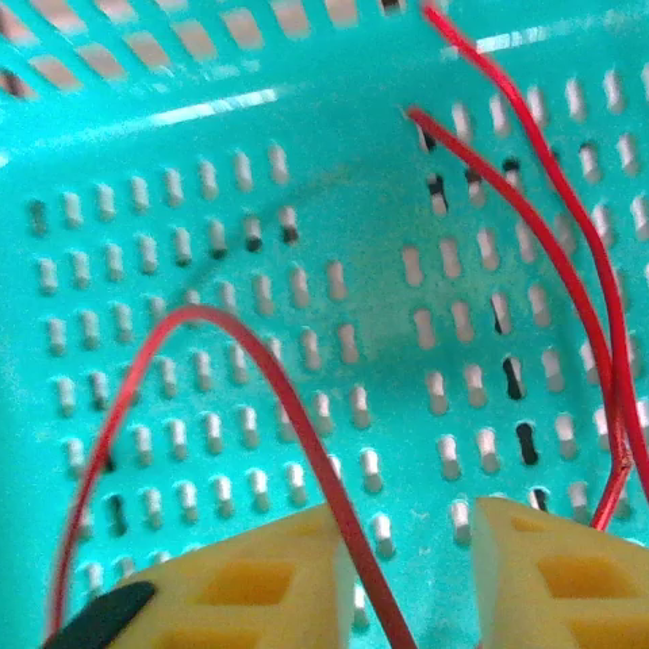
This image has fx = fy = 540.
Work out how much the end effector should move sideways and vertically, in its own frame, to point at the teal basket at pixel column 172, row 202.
Move 5.8 centimetres to the left and 4.3 centimetres up.
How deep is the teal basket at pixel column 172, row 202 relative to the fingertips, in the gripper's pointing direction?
6.1 centimetres or so.
